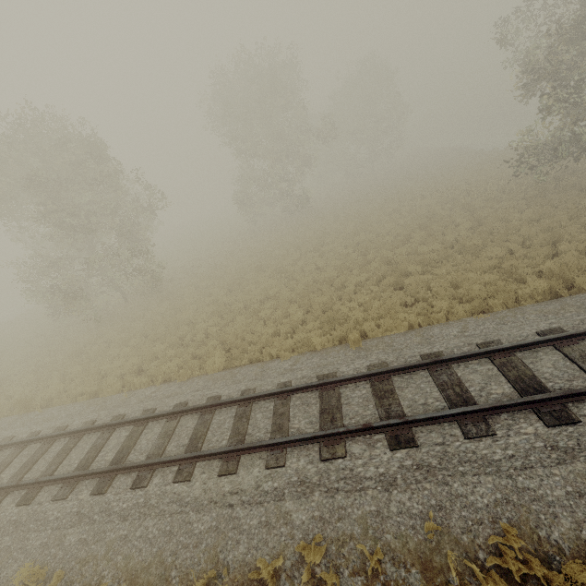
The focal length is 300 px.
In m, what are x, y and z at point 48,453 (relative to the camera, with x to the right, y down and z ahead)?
(-7.16, 4.70, 8.65)

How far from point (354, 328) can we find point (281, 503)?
634cm

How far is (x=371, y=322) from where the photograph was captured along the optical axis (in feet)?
32.9

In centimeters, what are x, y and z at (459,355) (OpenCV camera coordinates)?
(396, 149, 704)

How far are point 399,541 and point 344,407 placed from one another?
268 centimetres

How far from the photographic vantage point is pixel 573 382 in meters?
5.86

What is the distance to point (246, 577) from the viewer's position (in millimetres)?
4835

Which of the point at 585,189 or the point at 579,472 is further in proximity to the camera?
the point at 585,189

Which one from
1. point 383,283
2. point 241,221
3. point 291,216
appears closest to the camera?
point 383,283

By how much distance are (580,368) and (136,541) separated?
9.56 m

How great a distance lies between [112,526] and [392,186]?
33798 mm

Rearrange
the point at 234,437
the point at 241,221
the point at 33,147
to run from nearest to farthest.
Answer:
the point at 234,437, the point at 33,147, the point at 241,221

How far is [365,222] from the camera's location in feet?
71.6

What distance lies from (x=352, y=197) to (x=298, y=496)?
31263 millimetres

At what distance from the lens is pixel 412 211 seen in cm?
2092

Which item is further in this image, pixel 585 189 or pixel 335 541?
pixel 585 189

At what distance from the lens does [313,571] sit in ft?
15.3

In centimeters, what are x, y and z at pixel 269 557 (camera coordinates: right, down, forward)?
(-38, 440, 491)

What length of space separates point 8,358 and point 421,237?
2559 centimetres

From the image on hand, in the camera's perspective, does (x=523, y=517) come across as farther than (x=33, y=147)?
No

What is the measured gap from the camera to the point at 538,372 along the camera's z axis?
20.6 feet

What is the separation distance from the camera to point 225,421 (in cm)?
771

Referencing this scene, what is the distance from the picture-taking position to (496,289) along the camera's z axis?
9661 mm
